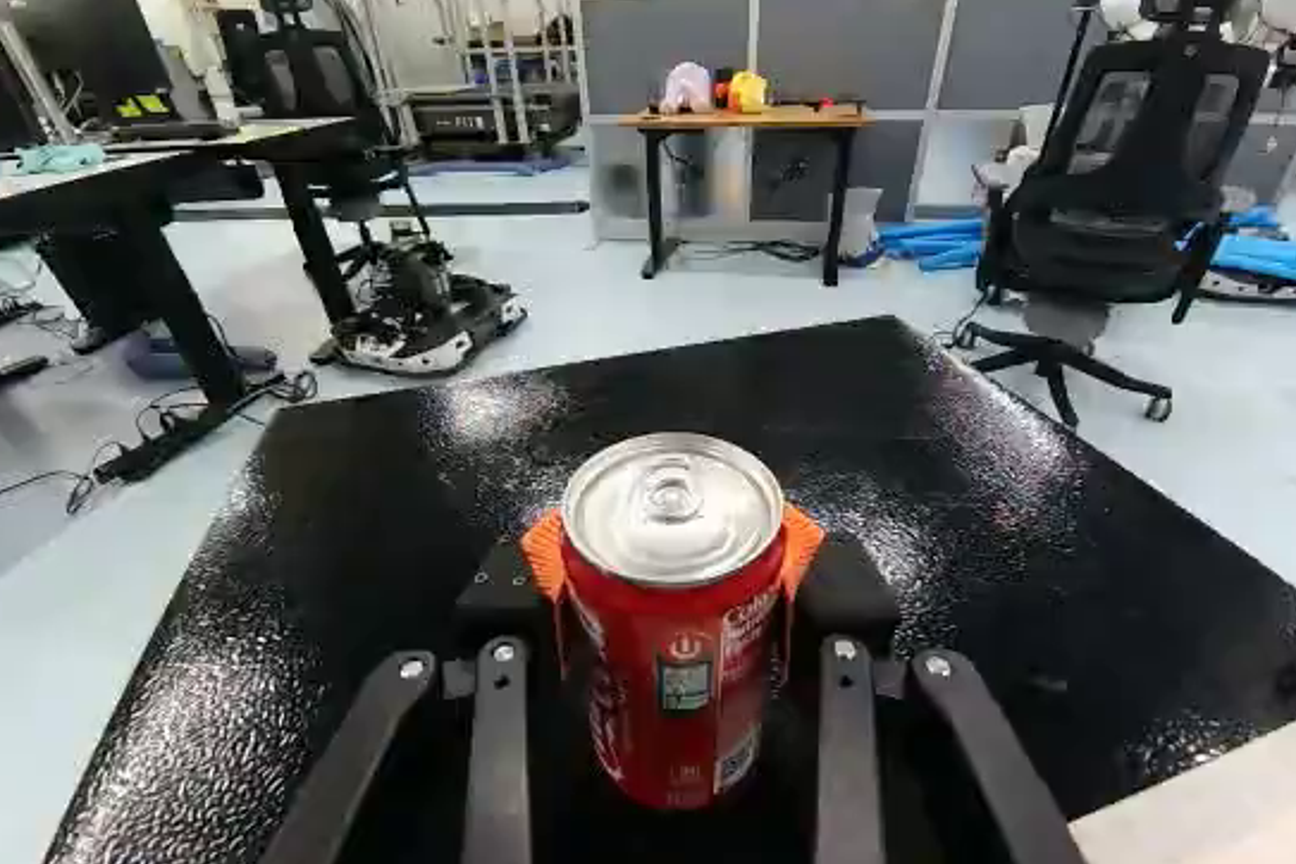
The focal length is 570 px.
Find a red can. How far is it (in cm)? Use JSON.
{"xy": [671, 514], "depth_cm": 13.7}
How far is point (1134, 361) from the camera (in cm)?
200.1
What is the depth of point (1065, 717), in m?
0.197
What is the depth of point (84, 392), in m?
2.065
